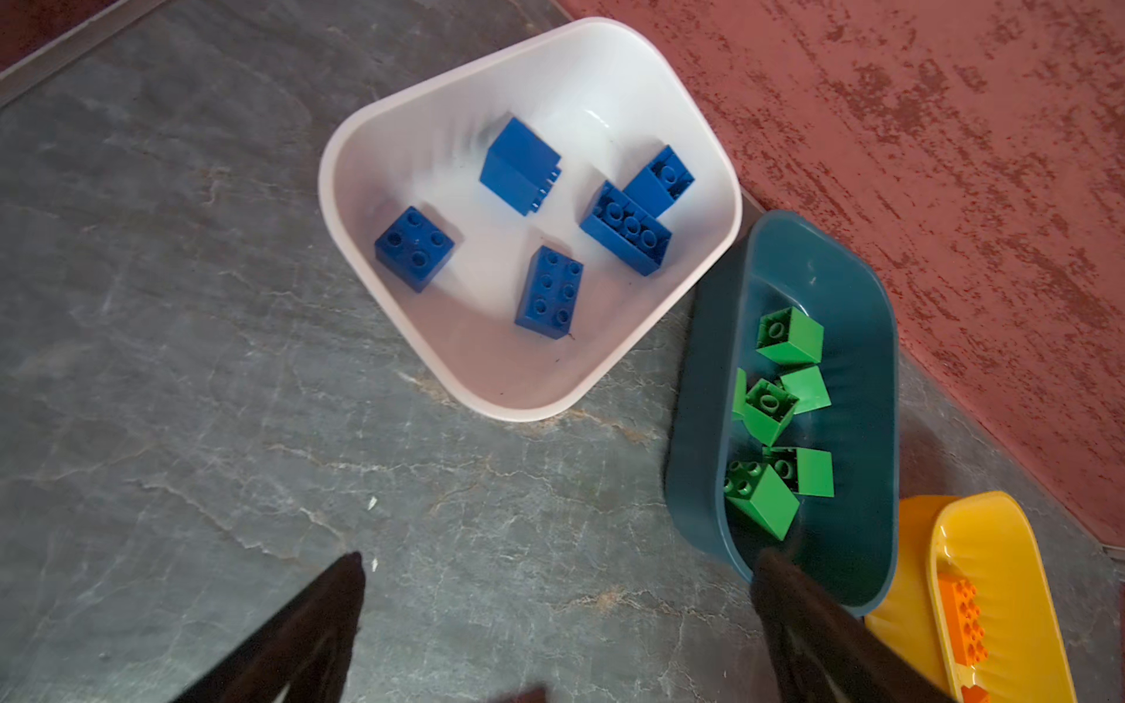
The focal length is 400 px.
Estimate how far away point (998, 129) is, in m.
0.280
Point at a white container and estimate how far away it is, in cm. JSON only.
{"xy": [587, 84], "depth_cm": 28.8}
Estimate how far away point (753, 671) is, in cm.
28.6
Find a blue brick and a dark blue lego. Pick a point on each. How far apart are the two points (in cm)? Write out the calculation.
Blue brick: at (412, 247), depth ≈ 22.4 cm
Dark blue lego: at (662, 181), depth ≈ 28.2 cm
Difference in the image plane ≈ 16.7 cm
Depth difference = 28.2 − 22.4 = 5.8 cm
Straight-line distance = √(difference in the image plane² + depth difference²) = √(16.7² + 5.8²) = 17.7 cm
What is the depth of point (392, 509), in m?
0.216
